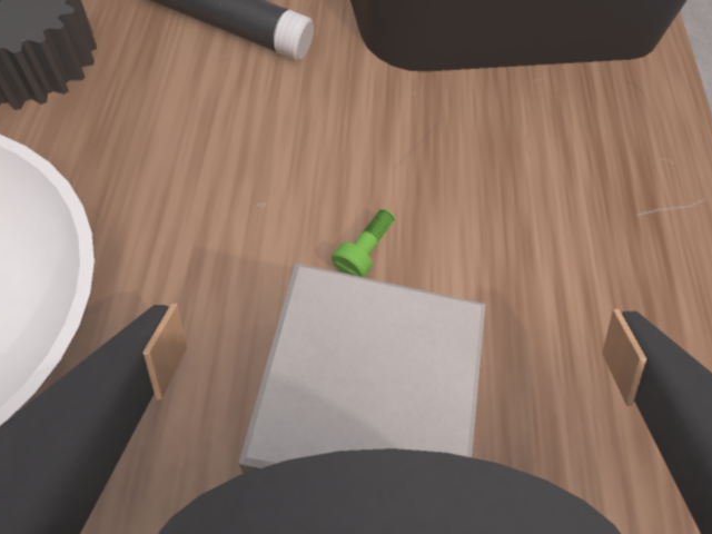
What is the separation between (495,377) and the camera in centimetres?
16.4

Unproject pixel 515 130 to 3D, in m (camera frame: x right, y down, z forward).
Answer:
(0.059, -0.050, 0.210)

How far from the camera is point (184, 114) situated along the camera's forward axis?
19.8 cm

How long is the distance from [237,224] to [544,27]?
0.133 meters

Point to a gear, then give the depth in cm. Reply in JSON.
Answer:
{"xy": [3, 49], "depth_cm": 17.7}

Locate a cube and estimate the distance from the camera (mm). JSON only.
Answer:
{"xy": [366, 371], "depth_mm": 117}

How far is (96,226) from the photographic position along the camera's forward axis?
175 mm

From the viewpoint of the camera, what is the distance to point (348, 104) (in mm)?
208

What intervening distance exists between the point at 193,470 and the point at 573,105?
18.2 centimetres

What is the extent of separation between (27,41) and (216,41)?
6.1cm

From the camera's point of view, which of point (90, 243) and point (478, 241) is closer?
point (90, 243)

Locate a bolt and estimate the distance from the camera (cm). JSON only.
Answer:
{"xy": [363, 246], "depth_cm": 17.1}

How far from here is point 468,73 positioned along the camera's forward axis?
0.222 meters

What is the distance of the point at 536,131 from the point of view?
21.1cm

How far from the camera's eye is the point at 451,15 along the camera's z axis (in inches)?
7.80

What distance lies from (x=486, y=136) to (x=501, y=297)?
6.4cm

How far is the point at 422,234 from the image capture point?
0.185 m

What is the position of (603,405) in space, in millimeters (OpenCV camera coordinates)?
(71, 40, 163)
